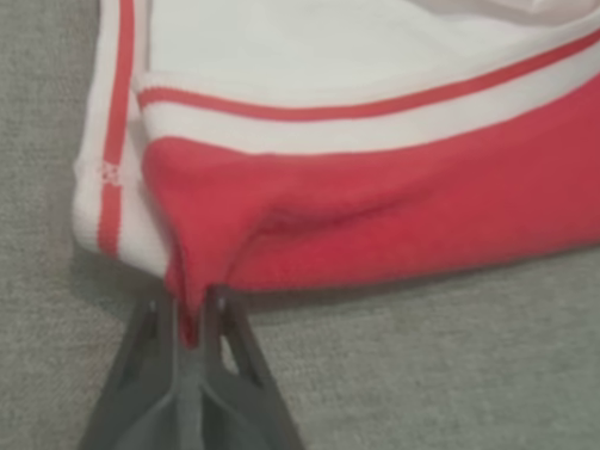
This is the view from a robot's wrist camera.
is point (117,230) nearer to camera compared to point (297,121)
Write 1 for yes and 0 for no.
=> 1
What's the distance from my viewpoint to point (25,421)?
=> 90 mm
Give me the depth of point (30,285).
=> 101 mm
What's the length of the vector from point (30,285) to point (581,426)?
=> 117 mm
